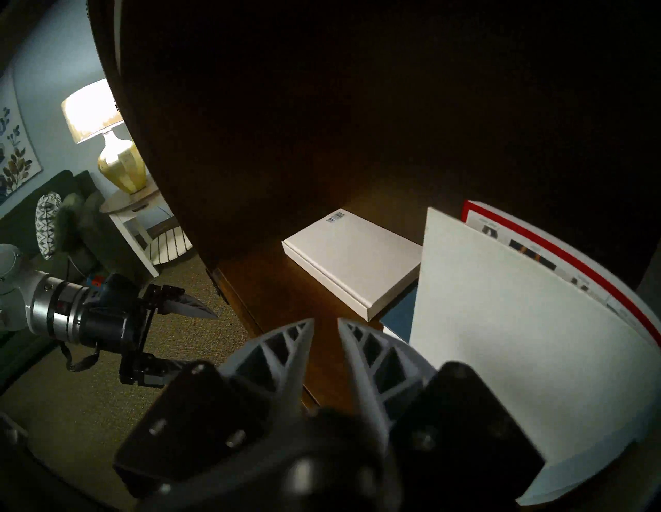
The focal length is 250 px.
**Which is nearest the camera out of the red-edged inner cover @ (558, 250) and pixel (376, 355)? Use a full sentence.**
In the comparison between the red-edged inner cover @ (558, 250) and pixel (376, 355), the closer to the camera is pixel (376, 355).

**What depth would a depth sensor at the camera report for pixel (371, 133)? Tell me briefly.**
Pixel (371, 133) lies at roughly 37.9 centimetres from the camera.

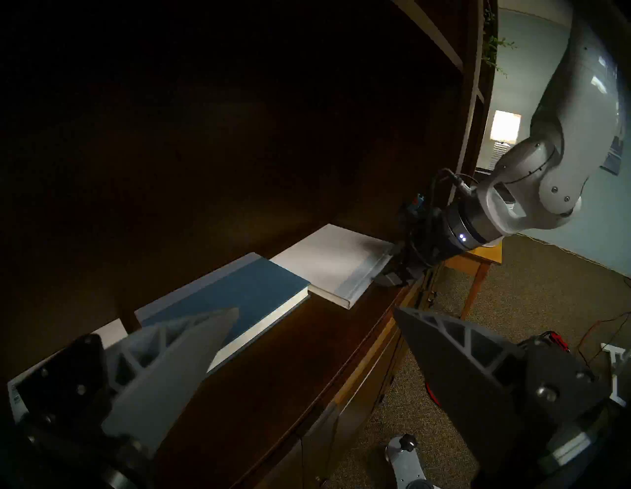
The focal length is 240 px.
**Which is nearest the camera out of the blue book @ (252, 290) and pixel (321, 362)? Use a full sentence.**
In the comparison between the blue book @ (252, 290) and pixel (321, 362), the closer to the camera is pixel (321, 362).

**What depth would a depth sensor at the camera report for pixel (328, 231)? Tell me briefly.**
Pixel (328, 231) lies at roughly 61.3 centimetres from the camera.

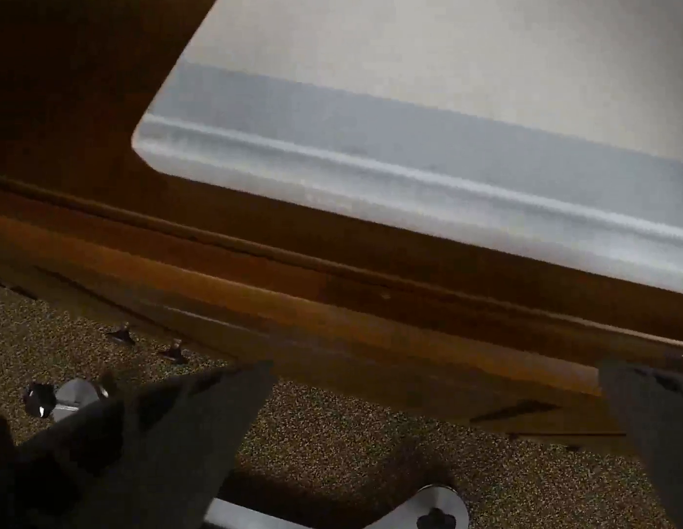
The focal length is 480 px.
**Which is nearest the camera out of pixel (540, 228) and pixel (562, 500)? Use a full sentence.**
In the comparison between pixel (540, 228) and pixel (562, 500), the closer to the camera is pixel (540, 228).

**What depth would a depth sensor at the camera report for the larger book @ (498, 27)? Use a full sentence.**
The larger book @ (498, 27) lies at roughly 15.6 centimetres from the camera.

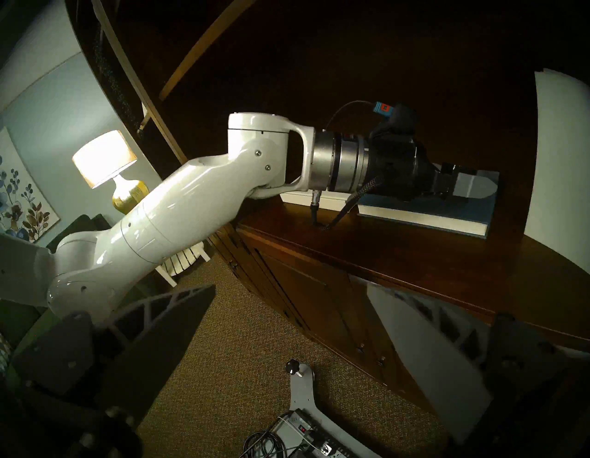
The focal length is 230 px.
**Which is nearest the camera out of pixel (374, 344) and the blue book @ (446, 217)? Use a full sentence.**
In the comparison between pixel (374, 344) and the blue book @ (446, 217), the closer to the camera is the blue book @ (446, 217).

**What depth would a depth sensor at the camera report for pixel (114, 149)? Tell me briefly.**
Pixel (114, 149) lies at roughly 149.0 centimetres from the camera.

